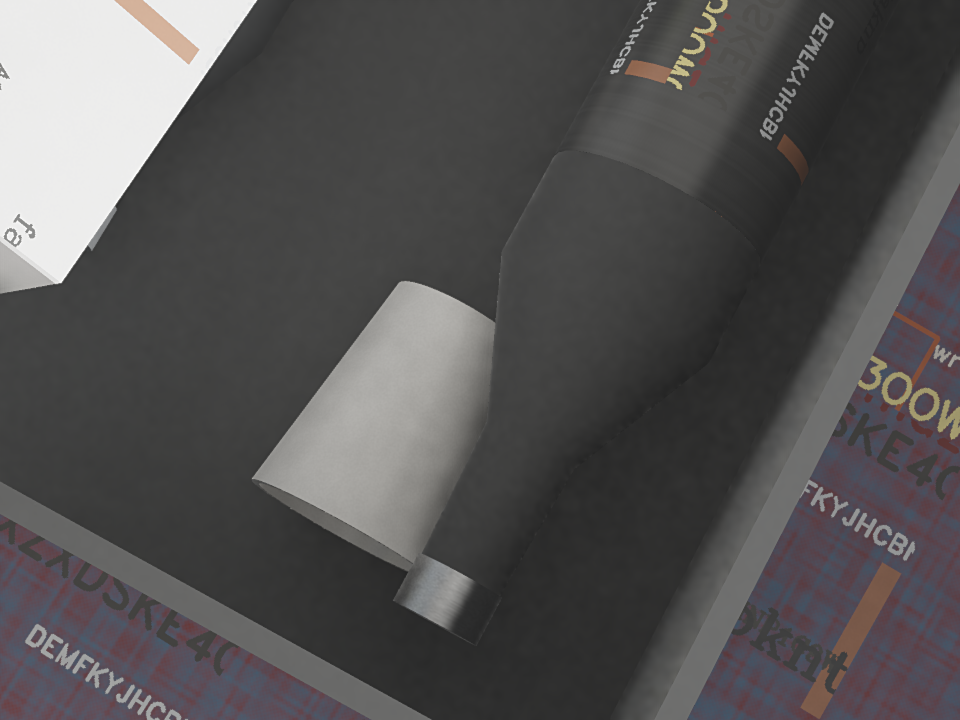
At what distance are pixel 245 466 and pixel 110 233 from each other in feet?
0.328

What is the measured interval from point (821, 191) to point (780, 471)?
0.851ft

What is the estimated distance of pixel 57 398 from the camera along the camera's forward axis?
676 mm

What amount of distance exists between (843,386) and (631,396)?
14.3 cm

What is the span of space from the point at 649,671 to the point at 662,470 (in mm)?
122

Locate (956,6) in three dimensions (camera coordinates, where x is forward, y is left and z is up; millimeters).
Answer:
(707, -178, 132)

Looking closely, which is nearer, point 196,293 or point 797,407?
point 797,407

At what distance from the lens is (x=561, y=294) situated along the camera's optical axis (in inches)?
22.94

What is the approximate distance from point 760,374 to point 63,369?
249mm

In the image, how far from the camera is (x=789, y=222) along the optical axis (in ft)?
2.263

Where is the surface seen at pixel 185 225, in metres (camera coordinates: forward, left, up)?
(0.690, 0.107, 0.049)

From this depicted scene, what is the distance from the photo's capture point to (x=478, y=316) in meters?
0.623

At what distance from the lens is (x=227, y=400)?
2.218 ft

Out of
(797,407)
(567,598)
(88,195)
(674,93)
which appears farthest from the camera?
(567,598)

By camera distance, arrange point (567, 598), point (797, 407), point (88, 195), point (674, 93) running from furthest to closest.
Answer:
point (567, 598), point (674, 93), point (797, 407), point (88, 195)

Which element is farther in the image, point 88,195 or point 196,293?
point 196,293

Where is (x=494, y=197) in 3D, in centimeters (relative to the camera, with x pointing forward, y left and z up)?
(69.2, -0.5, 5.9)

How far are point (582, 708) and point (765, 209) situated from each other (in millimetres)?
185

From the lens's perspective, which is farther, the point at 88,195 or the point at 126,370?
the point at 126,370

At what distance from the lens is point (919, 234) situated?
0.463 meters

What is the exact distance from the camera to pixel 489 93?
0.701 metres

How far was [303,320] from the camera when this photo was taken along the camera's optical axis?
2.238 feet

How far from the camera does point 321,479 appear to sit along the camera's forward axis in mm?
603
